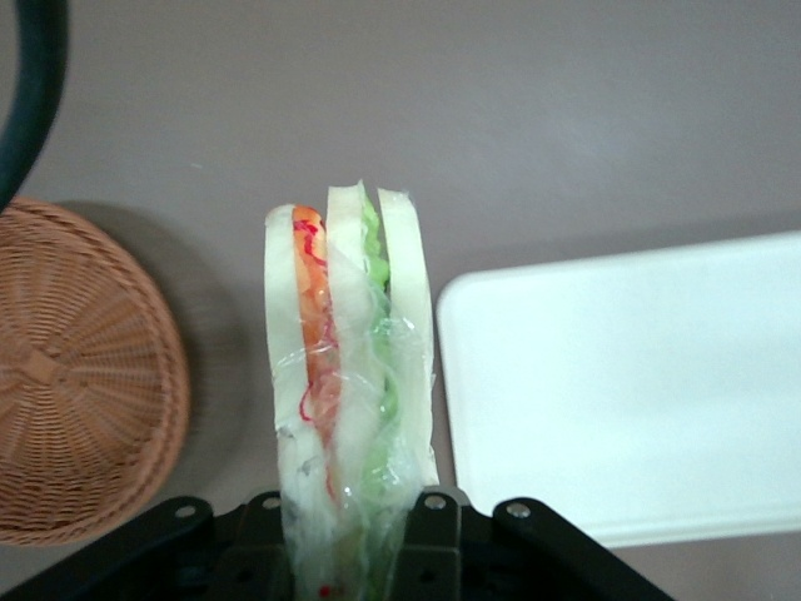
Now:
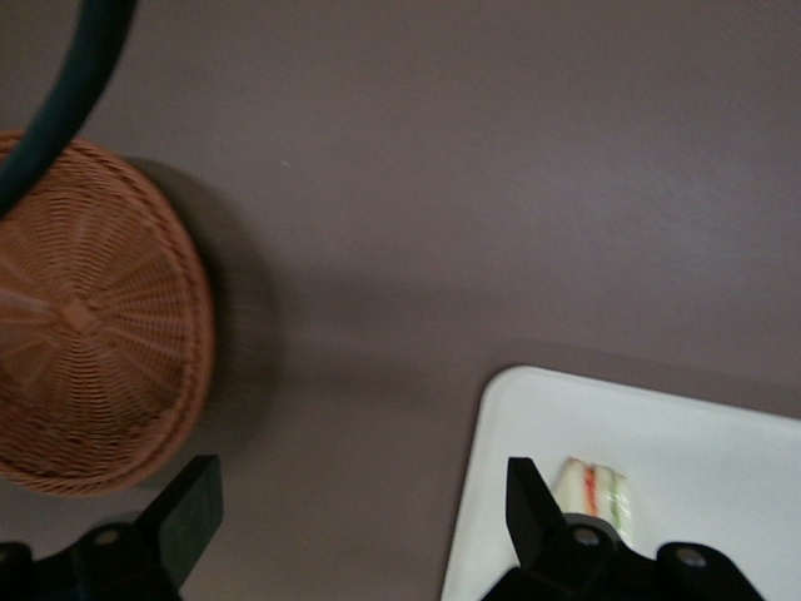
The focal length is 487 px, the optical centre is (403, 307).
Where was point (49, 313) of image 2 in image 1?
[12, 375]
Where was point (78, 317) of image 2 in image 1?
[42, 368]
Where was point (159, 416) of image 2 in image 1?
[150, 437]
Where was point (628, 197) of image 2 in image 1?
[502, 105]
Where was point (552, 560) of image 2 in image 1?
on the gripper
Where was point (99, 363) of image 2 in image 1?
[77, 406]
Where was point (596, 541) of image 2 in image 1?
on the gripper
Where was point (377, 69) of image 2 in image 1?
[254, 57]
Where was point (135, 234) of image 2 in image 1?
[75, 272]
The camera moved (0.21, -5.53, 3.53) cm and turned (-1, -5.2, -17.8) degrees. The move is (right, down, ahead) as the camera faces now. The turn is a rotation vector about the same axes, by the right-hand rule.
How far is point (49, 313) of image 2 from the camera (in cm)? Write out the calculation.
In image 1: (12, 375)
Lens distortion: small
Corrected for the turn = (12, 375) rotated by (1, 5.2, 17.8) degrees = (79, 254)
Disparity in y = 254 − 313 = -59 px
Pixels from centre = 254 − 307 = -53 px
Depth = (focal length × move down − pixels from centre × move ahead) ÷ disparity = (487 × (-5.53) − (-53) × 3.53) ÷ (-59) = (-2693.11 − (-187.09)) ÷ (-59) = -2506.02 ÷ (-59) = 42.5 cm
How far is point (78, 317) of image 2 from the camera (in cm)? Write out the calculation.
In image 1: (42, 368)
Lens distortion: small
Corrected for the turn = (42, 368) rotated by (1, 5.2, 17.8) degrees = (106, 256)
Disparity in y = 256 − 317 = -61 px
Pixels from centre = 256 − 307 = -51 px
Depth = (focal length × move down − pixels from centre × move ahead) ÷ disparity = (487 × (-5.53) − (-51) × 3.53) ÷ (-61) = (-2693.11 − (-180.03)) ÷ (-61) = -2513.08 ÷ (-61) = 41.2 cm
